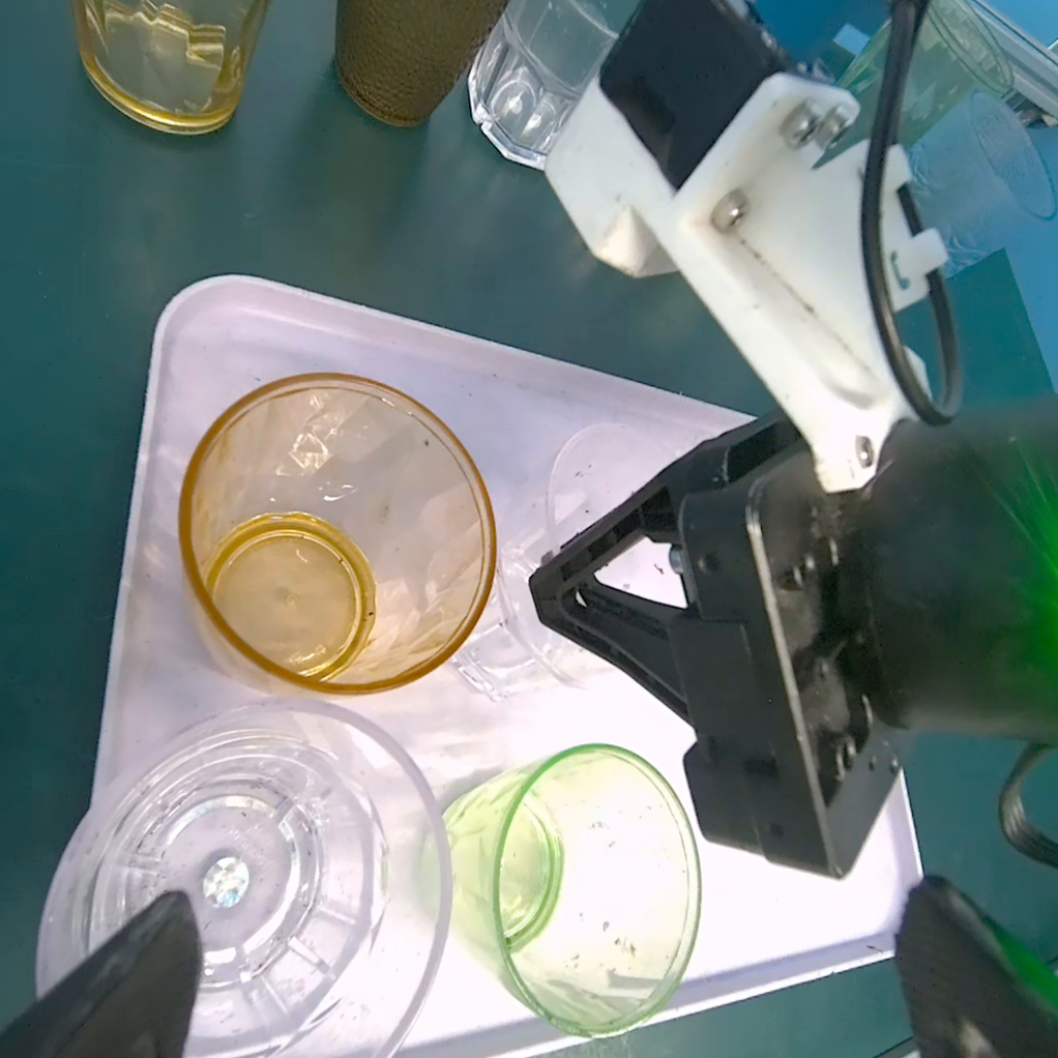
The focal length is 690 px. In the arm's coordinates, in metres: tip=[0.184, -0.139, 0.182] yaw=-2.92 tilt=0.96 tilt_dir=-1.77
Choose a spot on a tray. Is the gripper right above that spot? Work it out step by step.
Tray: pixel (786, 924)
Where the gripper would land: (284, 858)
Error right in the image ≈ 0.226 m
Error up in the image ≈ -0.033 m
Image right, in the arm's axes = (cos(yaw), sin(yaw)) = (cos(-2.92), sin(-2.92)) = (-0.976, -0.220)
Image up, in the arm's axes = (-sin(yaw), cos(yaw)) = (0.220, -0.976)
Move = error right × image right + error up × image up = 0.226 × (-0.976, -0.220) + (-0.033) × (0.220, -0.976) = (-0.228, -0.018) m
Target = tip + move = (0.184, -0.139) + (-0.228, -0.018) = (-0.044, -0.157) m
Length of the move = √((-0.228)² + (-0.018)²) = 0.229 m
Lined up (within 0.02 m)? 0.229 ≥ 0.02, so no
